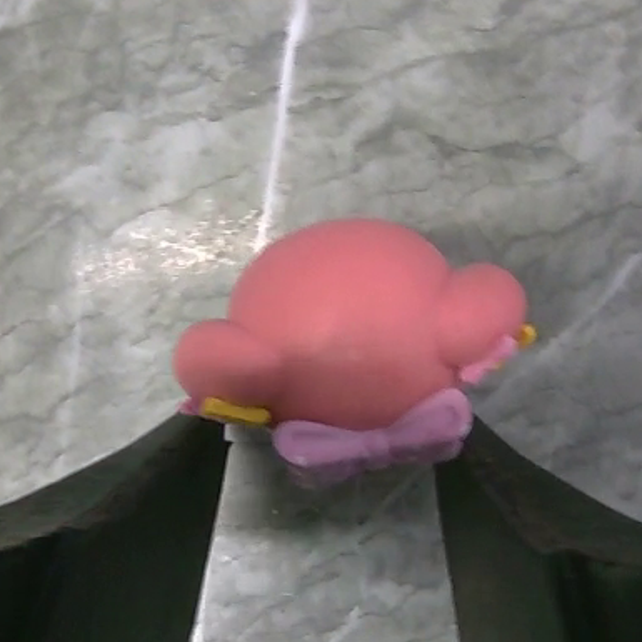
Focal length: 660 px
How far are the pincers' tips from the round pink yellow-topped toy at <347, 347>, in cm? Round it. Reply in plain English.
Distance from the fingertips to the round pink yellow-topped toy at <347, 347>: 5 cm.

